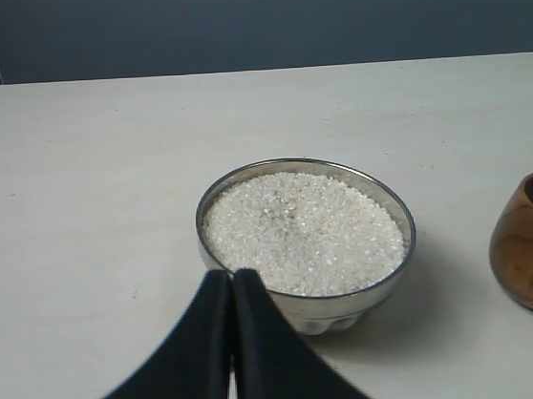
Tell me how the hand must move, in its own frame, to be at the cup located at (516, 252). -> right: 0.178 m, down: 0.073 m and forward: 0.158 m
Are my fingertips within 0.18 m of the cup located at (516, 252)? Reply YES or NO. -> NO
